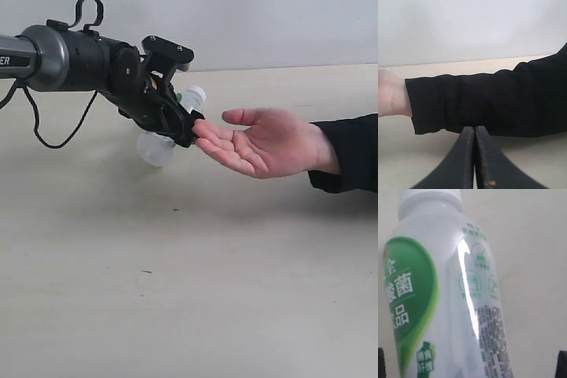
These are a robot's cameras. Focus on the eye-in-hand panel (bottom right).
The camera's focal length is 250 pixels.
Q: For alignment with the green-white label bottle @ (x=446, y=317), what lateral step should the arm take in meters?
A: Left: 0.012 m
